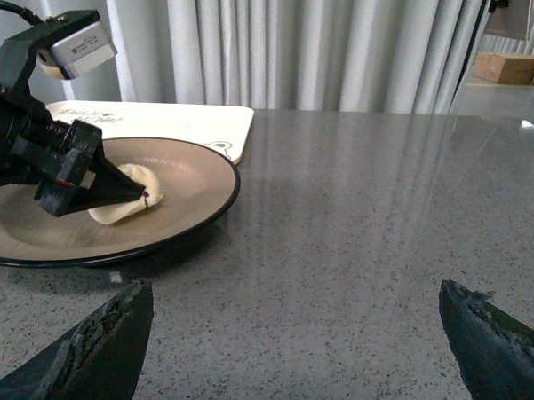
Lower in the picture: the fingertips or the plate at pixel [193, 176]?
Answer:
the fingertips
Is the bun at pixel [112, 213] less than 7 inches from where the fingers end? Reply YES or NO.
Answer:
NO
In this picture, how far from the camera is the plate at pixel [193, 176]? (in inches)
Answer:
14.0
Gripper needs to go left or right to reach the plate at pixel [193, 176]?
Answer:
left
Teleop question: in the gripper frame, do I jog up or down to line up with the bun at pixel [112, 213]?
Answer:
down
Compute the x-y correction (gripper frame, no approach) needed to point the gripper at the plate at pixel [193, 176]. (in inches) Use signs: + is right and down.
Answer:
[-3.0, 3.1]
